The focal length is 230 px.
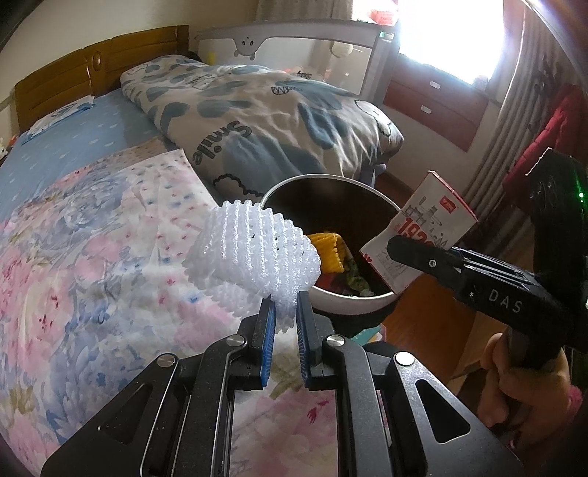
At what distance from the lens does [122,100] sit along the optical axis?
3.238 ft

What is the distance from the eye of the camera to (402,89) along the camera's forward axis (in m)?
1.107

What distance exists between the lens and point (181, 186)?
293 millimetres

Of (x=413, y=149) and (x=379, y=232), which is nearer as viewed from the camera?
(x=379, y=232)

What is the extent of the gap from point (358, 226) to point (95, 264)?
37.2 centimetres

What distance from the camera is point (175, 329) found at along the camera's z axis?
165 millimetres

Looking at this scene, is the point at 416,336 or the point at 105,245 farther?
the point at 416,336

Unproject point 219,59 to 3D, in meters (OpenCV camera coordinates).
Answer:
(-0.474, -1.364, 1.250)

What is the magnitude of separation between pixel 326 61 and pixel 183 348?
106.1 cm

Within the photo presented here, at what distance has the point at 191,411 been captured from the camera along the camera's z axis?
44 mm

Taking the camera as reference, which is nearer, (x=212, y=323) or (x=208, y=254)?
(x=208, y=254)

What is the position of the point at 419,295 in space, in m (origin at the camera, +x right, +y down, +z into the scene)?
(0.708, 0.280, 0.995)

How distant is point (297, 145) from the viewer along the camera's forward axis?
42.3 centimetres

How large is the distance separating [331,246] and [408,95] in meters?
1.489

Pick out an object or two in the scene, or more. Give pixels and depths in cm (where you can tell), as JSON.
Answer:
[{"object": "floral quilt", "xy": [92, 264], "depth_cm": 18.9}, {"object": "grey patterned duvet", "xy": [264, 121], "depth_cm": 44.8}, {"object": "white foam net sleeve", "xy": [253, 253]}]

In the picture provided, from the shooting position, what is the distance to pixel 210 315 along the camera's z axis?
0.178 m

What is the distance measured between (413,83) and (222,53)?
4.451 ft

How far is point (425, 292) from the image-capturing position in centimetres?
101.0
